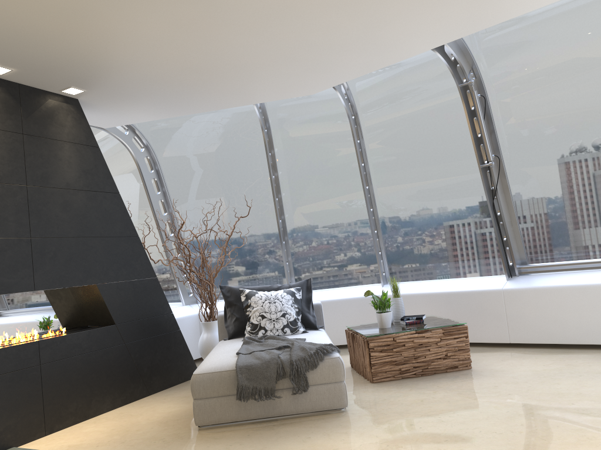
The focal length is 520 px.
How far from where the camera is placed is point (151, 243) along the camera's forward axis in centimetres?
677

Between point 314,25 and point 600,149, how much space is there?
3.14 meters

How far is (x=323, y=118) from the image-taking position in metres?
6.56

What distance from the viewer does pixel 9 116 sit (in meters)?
4.24

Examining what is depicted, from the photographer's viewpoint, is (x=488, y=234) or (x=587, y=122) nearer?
(x=587, y=122)

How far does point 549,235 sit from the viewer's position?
18.4 feet

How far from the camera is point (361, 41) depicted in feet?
14.1

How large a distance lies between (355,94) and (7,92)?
12.2 feet

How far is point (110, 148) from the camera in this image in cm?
637

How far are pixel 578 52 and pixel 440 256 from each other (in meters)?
2.69

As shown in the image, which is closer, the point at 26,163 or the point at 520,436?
the point at 520,436

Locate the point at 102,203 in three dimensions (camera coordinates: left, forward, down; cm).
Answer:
(189, 496, -21)

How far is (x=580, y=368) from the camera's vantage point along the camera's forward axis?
4.39m

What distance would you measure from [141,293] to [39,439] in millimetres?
1594

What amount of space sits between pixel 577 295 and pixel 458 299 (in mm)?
1223

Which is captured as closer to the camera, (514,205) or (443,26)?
(443,26)

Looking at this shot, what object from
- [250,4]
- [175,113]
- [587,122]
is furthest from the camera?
[175,113]

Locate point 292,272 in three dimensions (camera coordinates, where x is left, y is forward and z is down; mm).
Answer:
(109, 7138, 648)

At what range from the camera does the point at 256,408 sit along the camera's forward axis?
3844mm

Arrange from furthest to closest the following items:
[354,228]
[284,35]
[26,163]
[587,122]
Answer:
[354,228]
[587,122]
[26,163]
[284,35]

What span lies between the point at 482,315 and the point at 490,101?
232cm

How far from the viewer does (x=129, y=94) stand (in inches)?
193

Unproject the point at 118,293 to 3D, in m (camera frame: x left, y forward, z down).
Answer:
(1.74, 5.00, 0.66)
